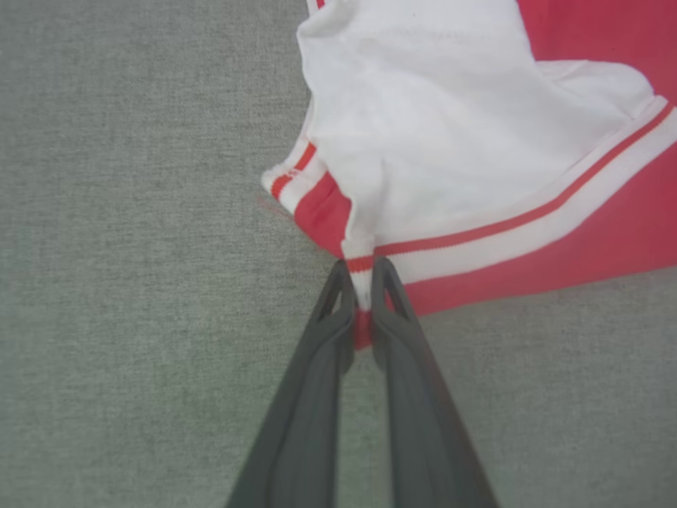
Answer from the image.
Prompt: From where this photo was taken, how far away is the point at column 424, row 102? Roughly is fine. Say it as you would aloud.
Response: Fourteen centimetres.

Prompt: Please report the distance between the lens and the point at column 474, row 32. Roughly is fine. Say it as you would aloud.
Response: Thirteen centimetres.

Prompt: What's the camera's distance to the point at column 495, row 417? Roughly is fine. Say it as you would aloud.
Response: Thirteen centimetres.

Prompt: Estimate the distance that separates the point at column 424, row 102 and the point at column 551, row 316. Roughly is fine. Say it as you would aloud.
Response: Ten centimetres.

Prompt: I want to know how far the point at column 446, row 54 is from the camera. Roughly is fine. Say it as you would aloud.
Response: Thirteen centimetres.

Prompt: how about the point at column 624, row 375, is it farther than 10 centimetres from the camera
Response: Yes.

Prompt: Camera-to-point at column 551, row 316 range? Roughly is fine. Say it as you would aloud.
Response: Thirteen centimetres.

